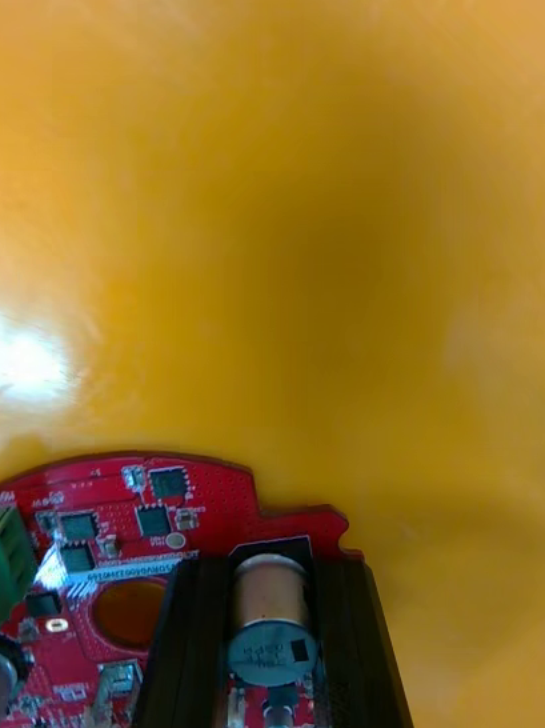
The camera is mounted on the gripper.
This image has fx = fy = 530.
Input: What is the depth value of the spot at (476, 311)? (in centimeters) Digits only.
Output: 8.0
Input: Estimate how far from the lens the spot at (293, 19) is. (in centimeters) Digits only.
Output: 5.8
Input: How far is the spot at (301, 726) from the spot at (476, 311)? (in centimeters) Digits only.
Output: 9.8
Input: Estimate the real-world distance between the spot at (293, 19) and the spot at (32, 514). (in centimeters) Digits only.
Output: 9.0
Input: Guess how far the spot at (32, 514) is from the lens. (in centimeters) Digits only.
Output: 9.7
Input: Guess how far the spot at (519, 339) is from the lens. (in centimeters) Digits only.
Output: 8.2
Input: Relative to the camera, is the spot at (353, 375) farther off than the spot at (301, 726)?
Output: Nope.
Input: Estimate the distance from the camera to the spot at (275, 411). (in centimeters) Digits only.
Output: 8.9
